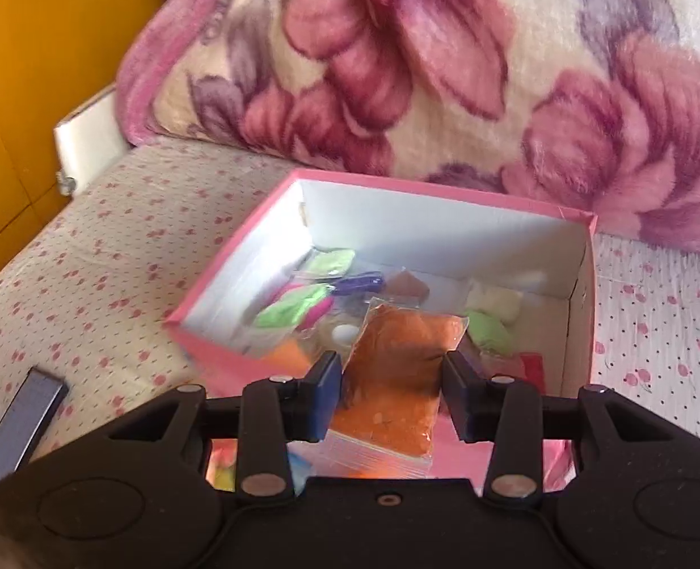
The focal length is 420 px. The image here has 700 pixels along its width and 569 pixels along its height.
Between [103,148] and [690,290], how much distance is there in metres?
1.086

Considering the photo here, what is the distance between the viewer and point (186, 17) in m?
0.598

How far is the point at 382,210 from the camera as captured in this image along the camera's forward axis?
38.8 cm

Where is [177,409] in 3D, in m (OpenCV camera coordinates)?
(-0.036, 0.026, 0.081)

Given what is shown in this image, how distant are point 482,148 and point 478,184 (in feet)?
0.157

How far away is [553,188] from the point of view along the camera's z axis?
40.8 centimetres

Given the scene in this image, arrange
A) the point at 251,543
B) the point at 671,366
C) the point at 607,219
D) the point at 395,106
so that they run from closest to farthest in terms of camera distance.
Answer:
the point at 251,543, the point at 671,366, the point at 607,219, the point at 395,106

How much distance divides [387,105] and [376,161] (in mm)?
77

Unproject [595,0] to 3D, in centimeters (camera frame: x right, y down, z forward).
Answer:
(26.1, -31.0, 32.4)

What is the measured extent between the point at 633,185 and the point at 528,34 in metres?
0.191

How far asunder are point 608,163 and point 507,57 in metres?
0.149

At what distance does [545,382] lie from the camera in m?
0.313

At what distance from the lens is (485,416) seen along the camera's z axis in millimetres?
88

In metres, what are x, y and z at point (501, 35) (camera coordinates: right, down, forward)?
(0.151, -0.257, 0.360)

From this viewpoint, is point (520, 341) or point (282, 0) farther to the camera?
point (282, 0)

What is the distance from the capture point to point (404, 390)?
0.126m

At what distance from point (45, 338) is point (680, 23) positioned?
83.4 cm

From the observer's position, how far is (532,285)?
1.228 ft

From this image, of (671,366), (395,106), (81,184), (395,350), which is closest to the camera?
(395,350)

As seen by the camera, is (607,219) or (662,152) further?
(607,219)

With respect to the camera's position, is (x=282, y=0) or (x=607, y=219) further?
(x=282, y=0)

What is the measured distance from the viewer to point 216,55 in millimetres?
593

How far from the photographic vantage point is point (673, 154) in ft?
1.021
